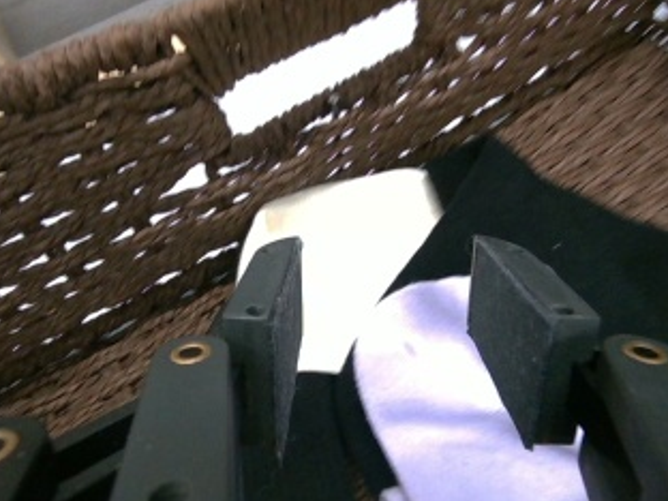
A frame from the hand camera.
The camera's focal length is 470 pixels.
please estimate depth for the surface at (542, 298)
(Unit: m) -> 0.078 metres
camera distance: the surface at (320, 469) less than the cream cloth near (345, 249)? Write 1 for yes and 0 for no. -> 1
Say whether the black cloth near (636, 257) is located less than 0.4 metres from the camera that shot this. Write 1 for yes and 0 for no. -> 1
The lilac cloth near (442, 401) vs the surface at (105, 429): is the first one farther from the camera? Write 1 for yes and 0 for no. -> 1
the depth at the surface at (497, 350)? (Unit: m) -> 0.091 metres
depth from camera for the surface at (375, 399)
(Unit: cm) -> 14.9 centimetres
